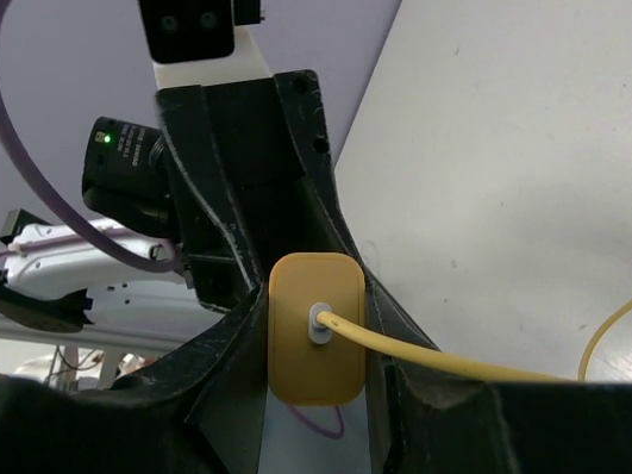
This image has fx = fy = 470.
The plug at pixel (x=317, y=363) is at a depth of 8.6 cm.
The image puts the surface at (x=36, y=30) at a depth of 64.2 cm.
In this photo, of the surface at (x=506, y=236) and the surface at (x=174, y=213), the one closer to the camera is the surface at (x=174, y=213).
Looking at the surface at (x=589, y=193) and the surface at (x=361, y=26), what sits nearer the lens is the surface at (x=589, y=193).
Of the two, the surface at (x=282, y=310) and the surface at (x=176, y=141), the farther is the surface at (x=176, y=141).
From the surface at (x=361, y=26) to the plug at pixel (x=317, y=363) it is 78.2 cm.
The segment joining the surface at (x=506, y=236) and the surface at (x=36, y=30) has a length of 65.9 cm.
